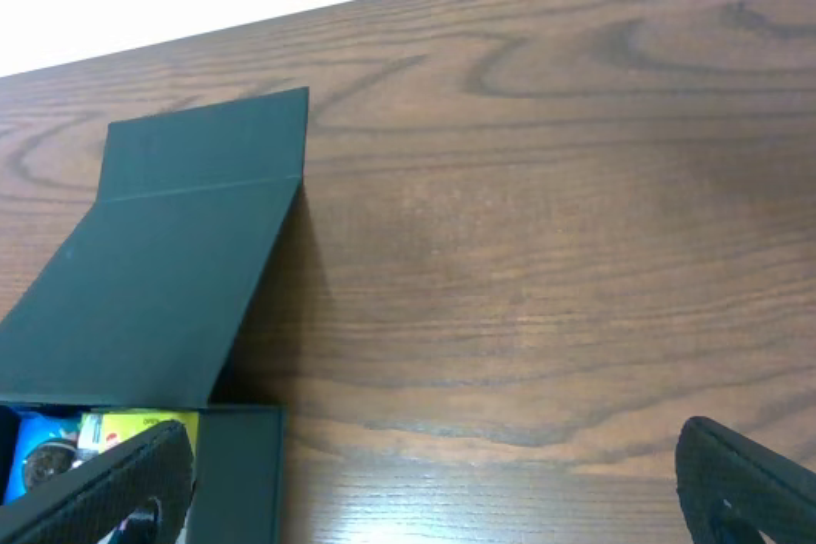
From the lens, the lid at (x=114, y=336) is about twelve inches away.
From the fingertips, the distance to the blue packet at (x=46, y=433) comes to fourteen inches.
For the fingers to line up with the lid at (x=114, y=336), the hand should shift eight inches left.
